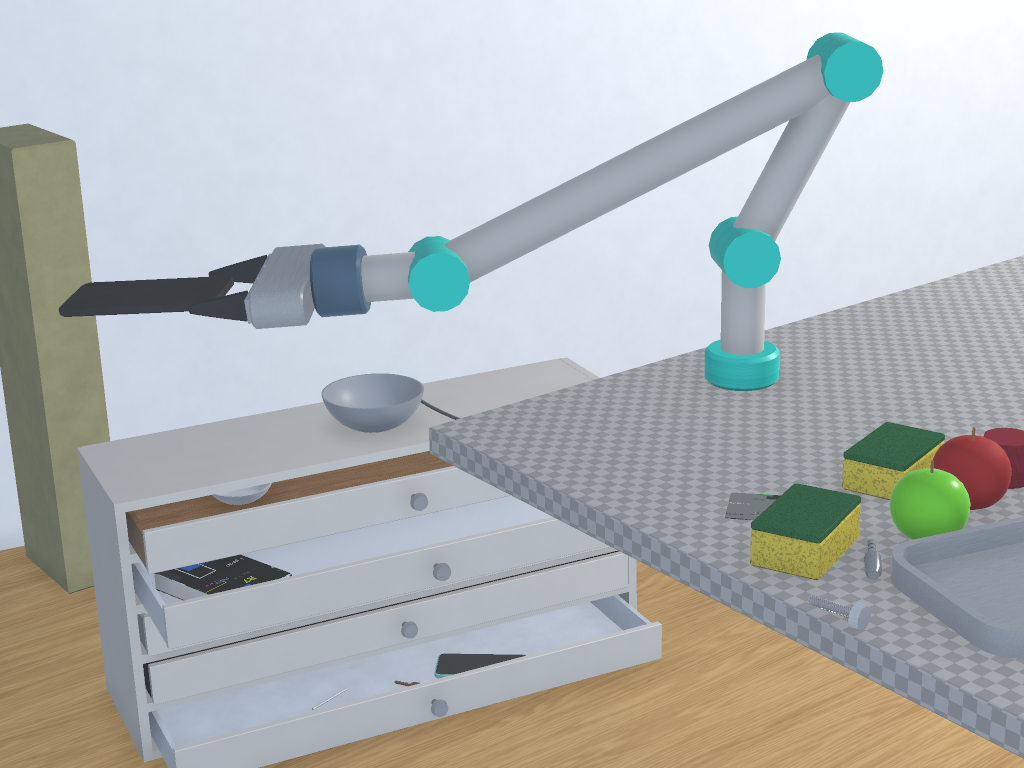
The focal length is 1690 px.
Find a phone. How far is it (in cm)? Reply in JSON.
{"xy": [143, 296], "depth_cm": 165.2}
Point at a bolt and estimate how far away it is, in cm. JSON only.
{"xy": [854, 613], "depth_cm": 123.9}
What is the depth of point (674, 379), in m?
1.767
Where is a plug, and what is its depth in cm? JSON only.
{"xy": [872, 561], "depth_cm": 132.4}
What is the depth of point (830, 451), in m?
1.571
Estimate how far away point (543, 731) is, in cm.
264.9
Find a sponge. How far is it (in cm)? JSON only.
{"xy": [888, 458], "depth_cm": 146.0}
